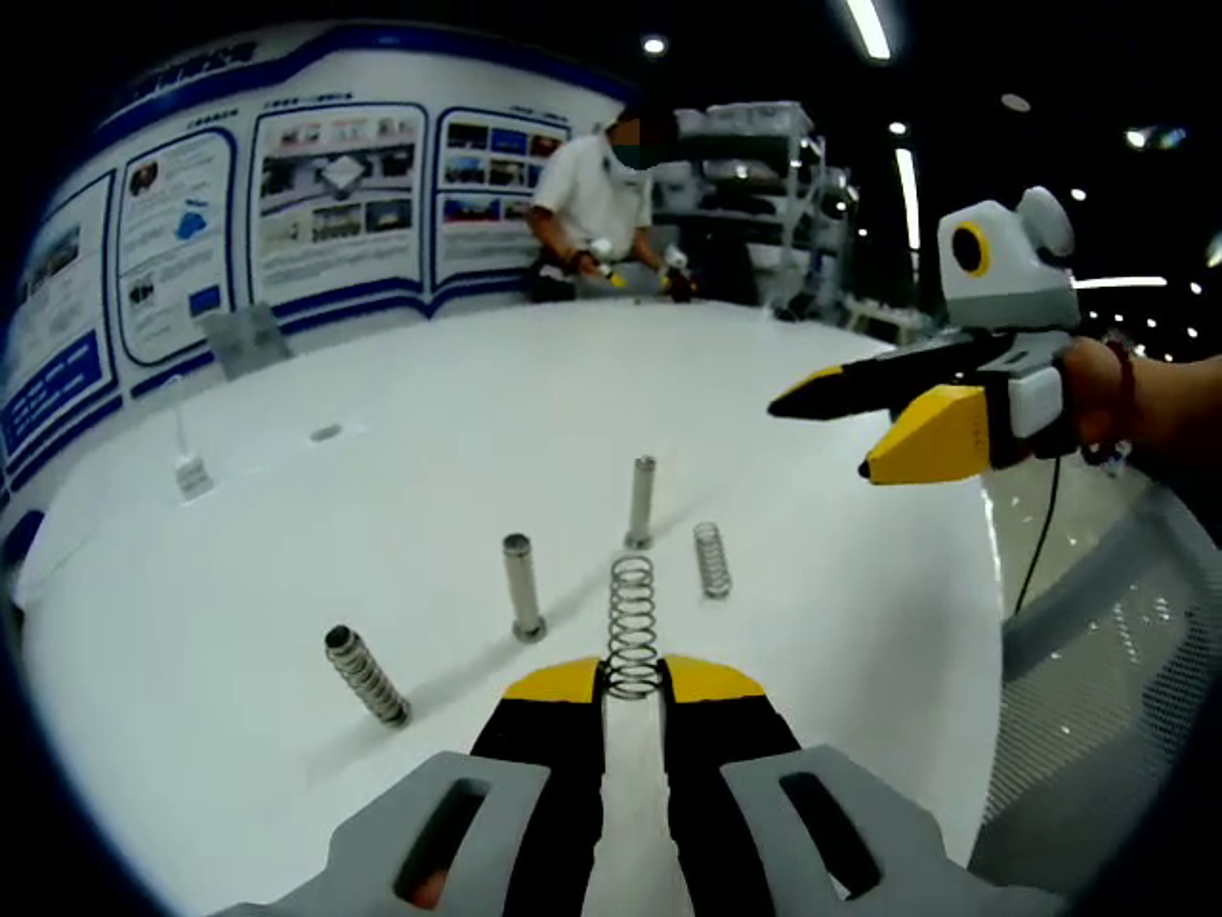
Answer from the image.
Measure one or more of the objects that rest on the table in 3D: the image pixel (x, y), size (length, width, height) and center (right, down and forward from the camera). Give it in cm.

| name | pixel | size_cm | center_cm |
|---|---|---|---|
| metal pin with spring | [529, 625] | [1.3, 0.9, 5.7] | [-3.9, 6.1, 17.0] |

